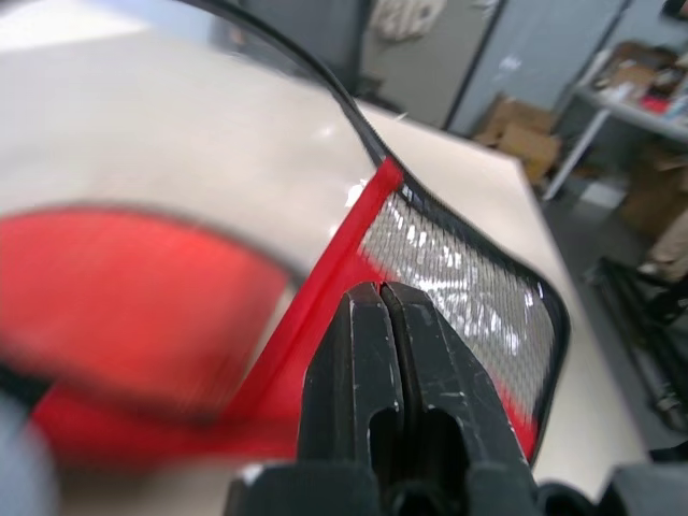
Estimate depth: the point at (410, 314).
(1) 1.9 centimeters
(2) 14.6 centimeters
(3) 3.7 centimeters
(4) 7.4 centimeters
4
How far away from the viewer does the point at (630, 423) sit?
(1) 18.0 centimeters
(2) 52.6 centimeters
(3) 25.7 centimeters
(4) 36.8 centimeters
3
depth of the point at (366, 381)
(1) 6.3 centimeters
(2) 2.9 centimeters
1
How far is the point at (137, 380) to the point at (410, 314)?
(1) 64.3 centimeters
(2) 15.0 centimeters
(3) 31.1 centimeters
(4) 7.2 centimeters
2
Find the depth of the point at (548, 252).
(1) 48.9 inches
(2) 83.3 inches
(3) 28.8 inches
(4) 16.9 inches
4
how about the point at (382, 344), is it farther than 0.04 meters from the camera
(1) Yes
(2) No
1
